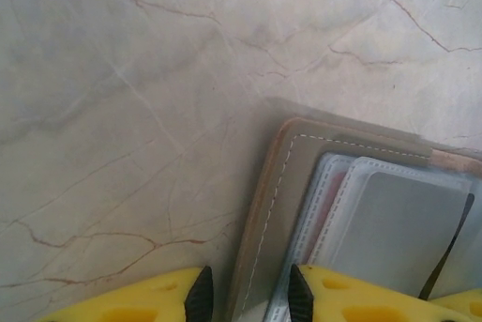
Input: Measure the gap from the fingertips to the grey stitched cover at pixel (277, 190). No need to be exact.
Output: 3 cm
